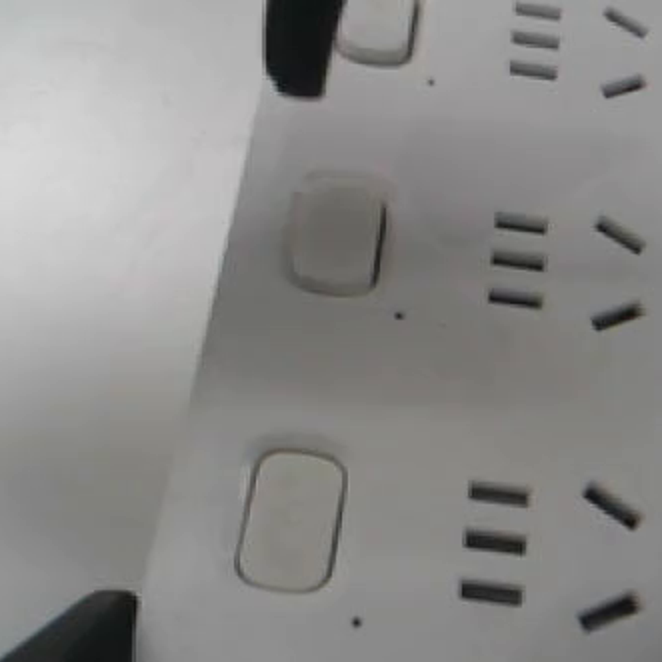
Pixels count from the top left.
Q: How much does the end switch measure along its longest side, in inches?
A: Roughly 0.7 inches.
Q: How wide must the gripper open to fit around the end switch, in inches?
A: Roughly 0.4 inches.
Q: I'd like the distance from the camera to the end switch. (Unit: inches)
A: Roughly 4.6 inches.
